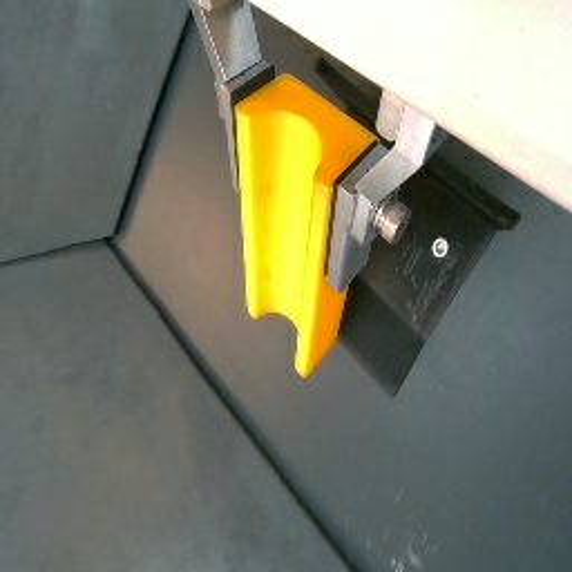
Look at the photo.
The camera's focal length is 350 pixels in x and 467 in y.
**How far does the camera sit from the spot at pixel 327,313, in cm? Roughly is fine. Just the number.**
16

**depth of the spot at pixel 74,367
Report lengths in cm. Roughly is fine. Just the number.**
33

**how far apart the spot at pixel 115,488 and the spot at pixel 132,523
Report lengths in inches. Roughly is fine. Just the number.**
1

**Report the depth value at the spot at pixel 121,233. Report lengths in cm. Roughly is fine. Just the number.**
38

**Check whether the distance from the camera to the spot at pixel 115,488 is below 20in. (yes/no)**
yes

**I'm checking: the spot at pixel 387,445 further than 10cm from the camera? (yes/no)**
yes

